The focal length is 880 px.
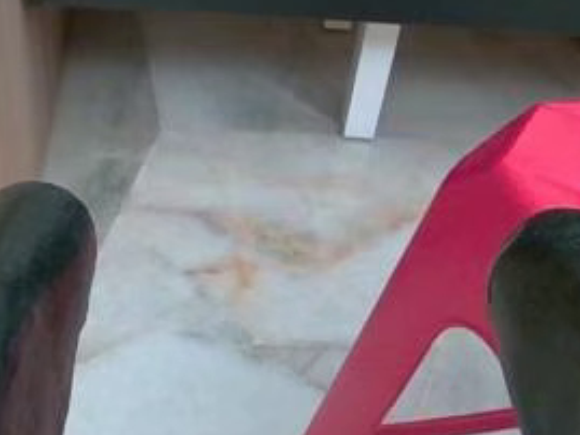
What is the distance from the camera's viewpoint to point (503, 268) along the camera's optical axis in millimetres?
105

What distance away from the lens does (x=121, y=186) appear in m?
0.970

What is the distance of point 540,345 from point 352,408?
418mm

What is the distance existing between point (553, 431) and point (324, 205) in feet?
2.967

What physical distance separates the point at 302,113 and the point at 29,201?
102.4cm

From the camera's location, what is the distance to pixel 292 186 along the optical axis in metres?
1.011

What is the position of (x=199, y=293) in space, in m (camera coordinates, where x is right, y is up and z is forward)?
(-0.091, -0.076, 0.877)

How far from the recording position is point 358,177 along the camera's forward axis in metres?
1.041

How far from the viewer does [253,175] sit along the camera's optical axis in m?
1.017

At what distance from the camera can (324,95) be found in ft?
3.740

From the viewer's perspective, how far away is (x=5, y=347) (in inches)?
2.76

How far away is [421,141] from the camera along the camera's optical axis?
110.9cm

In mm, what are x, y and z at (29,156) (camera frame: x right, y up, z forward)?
(-260, 62, 858)

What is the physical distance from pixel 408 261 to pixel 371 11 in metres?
0.477

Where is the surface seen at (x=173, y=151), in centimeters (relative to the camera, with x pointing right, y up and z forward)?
(-13.7, 7.8, 102.5)

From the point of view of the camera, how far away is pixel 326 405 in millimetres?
538
